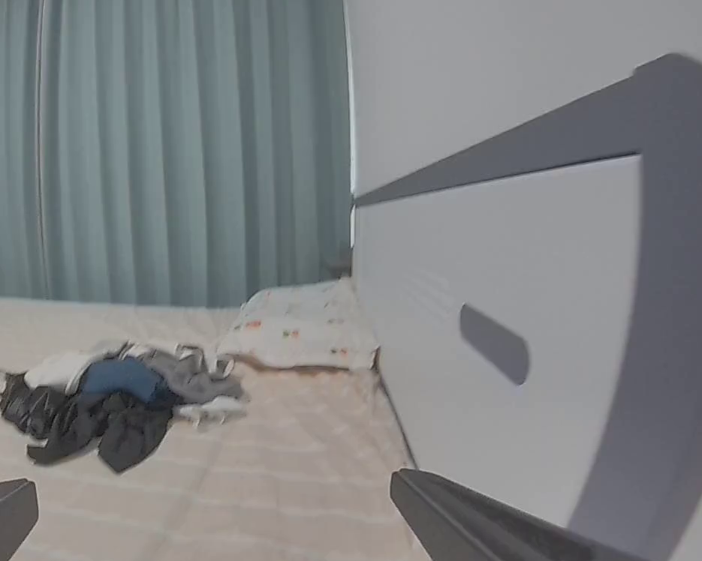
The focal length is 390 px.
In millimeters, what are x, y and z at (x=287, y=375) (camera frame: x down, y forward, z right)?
(230, 929, -145)

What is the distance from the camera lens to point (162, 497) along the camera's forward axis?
17.51 inches

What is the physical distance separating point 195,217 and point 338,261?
74.3cm

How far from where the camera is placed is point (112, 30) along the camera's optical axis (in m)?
1.61

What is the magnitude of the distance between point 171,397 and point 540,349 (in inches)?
24.50

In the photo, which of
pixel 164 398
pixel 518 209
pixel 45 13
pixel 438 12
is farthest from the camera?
pixel 45 13

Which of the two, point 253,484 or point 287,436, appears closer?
point 253,484

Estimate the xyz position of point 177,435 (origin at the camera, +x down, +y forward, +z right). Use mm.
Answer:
(277, 605, -289)

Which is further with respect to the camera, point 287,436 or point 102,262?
point 102,262

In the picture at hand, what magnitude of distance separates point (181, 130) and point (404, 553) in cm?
192.7

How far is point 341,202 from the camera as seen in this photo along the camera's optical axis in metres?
1.91

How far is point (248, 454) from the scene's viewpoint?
0.59 metres

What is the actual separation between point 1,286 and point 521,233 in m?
2.63

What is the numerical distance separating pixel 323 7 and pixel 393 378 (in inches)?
72.00

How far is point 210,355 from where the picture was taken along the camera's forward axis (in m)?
0.80

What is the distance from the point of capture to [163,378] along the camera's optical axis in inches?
26.15

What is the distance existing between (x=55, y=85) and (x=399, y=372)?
2281 mm

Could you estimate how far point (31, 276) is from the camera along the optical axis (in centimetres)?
174.4

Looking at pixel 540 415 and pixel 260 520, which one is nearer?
pixel 540 415

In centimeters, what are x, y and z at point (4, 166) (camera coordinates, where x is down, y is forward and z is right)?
(-72.5, 161.8, -197.0)

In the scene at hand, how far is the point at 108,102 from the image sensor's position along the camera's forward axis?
1.67 meters

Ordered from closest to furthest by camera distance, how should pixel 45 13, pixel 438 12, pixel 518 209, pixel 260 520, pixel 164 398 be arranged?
1. pixel 518 209
2. pixel 260 520
3. pixel 438 12
4. pixel 164 398
5. pixel 45 13

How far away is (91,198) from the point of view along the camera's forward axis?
1732 millimetres
